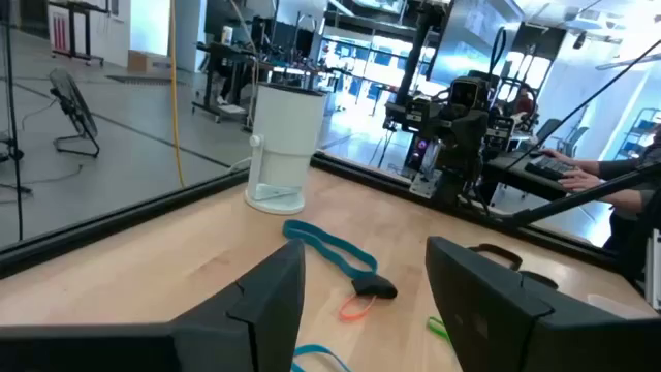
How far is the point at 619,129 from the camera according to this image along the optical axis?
342.6cm

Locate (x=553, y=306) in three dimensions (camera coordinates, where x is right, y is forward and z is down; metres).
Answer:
(0.040, 0.061, 0.021)

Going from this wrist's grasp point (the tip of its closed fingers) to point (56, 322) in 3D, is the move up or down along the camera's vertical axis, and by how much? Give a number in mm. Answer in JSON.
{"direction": "down", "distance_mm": 90}

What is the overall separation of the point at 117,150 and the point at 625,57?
5.060 m

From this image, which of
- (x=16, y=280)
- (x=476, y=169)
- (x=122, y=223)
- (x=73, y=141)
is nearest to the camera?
(x=16, y=280)

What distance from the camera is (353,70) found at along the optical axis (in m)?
4.084

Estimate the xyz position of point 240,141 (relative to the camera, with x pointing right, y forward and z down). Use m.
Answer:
(-1.004, 3.606, -0.523)

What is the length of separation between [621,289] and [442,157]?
1.293ft

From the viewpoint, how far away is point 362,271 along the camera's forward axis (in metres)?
0.422

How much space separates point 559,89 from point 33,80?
582.3 cm

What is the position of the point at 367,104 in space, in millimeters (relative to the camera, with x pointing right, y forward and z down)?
(416, 4107, -1038)

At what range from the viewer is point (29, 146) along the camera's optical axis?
238.7 cm

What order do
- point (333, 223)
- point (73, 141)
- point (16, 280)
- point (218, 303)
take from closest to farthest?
point (218, 303)
point (16, 280)
point (333, 223)
point (73, 141)

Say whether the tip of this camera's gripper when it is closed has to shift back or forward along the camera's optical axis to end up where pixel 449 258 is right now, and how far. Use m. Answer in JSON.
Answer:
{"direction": "back", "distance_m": 0.022}

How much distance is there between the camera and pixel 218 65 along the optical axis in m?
4.169

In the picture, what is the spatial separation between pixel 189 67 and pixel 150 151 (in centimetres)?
241.1

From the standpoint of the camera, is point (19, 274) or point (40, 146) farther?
point (40, 146)

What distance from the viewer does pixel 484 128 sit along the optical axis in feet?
1.759

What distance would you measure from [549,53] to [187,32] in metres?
4.577

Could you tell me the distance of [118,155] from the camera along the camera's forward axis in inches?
102.75

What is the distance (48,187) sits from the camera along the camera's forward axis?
1958mm

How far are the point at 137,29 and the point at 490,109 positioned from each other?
5.430m

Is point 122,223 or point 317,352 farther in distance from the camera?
point 122,223

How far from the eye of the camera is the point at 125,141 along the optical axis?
9.589 feet

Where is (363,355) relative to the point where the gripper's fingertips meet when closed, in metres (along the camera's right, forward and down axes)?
(0.018, 0.205, 0.138)

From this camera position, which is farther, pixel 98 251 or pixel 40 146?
pixel 40 146

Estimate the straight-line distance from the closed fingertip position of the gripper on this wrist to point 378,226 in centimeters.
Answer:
49.3
